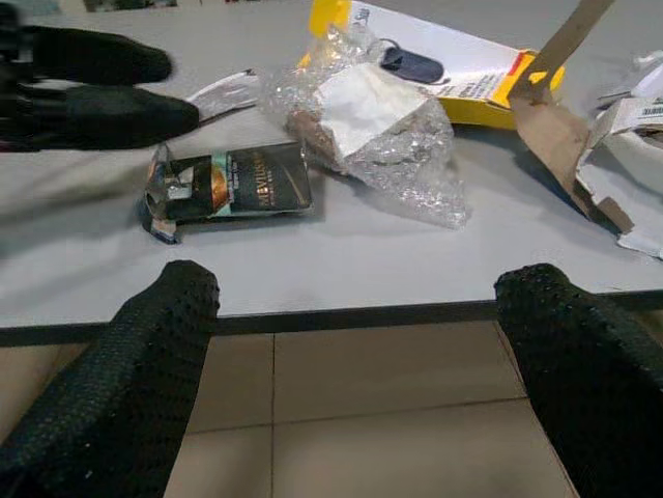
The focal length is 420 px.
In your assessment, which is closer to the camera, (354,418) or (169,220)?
(169,220)

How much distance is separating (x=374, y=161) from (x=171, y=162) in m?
0.122

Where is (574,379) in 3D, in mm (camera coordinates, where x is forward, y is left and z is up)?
(73, -43, -24)

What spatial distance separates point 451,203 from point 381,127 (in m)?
0.060

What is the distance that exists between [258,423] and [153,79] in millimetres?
788

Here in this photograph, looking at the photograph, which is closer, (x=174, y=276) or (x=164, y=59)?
(x=174, y=276)

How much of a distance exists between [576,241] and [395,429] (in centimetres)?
71.7

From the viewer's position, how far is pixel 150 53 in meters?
0.211

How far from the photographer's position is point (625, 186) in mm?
232

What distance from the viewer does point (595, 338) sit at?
6.9 centimetres

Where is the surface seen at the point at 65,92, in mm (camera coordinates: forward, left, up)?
(184, 118, 67)

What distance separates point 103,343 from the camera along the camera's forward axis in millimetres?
67

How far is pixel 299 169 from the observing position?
0.837 feet

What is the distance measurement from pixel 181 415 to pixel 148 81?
0.197 meters

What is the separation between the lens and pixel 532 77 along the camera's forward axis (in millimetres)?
263

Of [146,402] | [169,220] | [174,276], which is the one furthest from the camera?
[169,220]

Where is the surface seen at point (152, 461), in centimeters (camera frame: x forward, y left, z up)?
(6.7, 2.9, -3.5)

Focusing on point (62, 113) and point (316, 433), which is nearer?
point (62, 113)

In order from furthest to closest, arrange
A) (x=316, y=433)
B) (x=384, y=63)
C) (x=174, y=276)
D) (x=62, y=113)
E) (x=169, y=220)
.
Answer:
1. (x=316, y=433)
2. (x=384, y=63)
3. (x=169, y=220)
4. (x=62, y=113)
5. (x=174, y=276)

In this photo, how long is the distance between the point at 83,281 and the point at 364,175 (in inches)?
6.46

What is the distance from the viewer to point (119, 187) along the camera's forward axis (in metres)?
0.289

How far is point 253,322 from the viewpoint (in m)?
0.204

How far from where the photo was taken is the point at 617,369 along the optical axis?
6.4 centimetres
